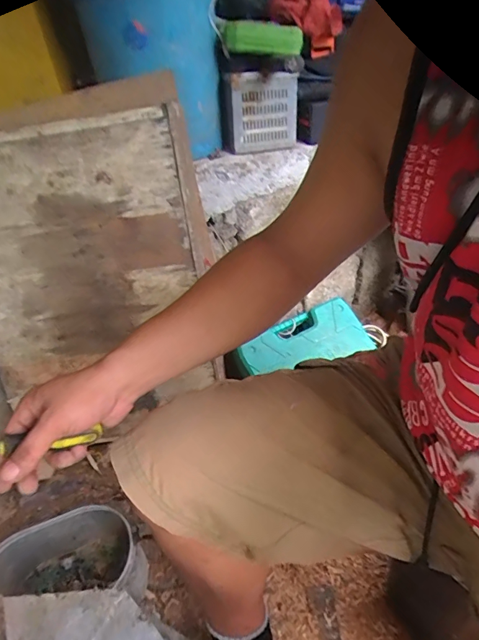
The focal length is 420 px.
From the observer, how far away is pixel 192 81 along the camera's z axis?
2.803ft

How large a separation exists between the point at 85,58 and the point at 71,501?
3.338 feet

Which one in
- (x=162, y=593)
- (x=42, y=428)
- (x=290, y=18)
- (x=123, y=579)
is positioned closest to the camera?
(x=42, y=428)

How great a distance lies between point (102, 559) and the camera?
2.531ft

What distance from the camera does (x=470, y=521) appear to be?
12.63 inches

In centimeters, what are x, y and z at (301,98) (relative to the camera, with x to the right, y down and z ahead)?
(13.8, -49.0, 92.7)

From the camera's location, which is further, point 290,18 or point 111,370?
point 290,18

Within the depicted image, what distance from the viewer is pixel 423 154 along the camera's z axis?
234mm

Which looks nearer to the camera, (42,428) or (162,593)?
(42,428)

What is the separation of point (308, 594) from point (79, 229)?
30.41 inches

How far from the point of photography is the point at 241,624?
498mm

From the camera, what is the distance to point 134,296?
85.8cm

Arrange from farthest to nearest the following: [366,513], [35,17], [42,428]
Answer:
[35,17]
[366,513]
[42,428]

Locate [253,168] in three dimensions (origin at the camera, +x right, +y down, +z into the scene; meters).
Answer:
(0.031, -0.333, 0.923)

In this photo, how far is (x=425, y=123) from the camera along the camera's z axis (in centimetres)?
22.6

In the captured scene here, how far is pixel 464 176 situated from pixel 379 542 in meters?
0.333

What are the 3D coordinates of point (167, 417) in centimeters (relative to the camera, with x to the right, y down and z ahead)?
(-6.6, 9.0, 38.5)

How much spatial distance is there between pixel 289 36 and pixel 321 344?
657mm

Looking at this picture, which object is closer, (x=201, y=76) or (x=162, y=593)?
(x=162, y=593)

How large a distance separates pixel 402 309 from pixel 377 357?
0.967 metres

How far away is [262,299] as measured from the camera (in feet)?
1.381

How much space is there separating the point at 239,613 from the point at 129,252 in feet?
1.986

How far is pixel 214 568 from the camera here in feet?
1.429
